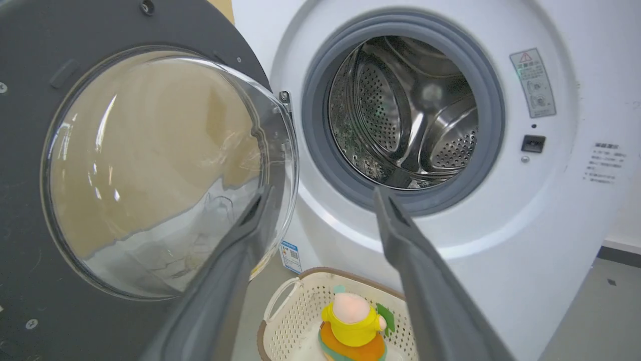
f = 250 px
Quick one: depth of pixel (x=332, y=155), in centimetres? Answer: 55.8 cm
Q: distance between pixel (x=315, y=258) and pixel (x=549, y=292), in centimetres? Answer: 47.0 cm
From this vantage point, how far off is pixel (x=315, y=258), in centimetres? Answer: 65.7 cm
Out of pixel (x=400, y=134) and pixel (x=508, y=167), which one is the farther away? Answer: pixel (x=400, y=134)
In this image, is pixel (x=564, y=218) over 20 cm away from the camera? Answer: yes
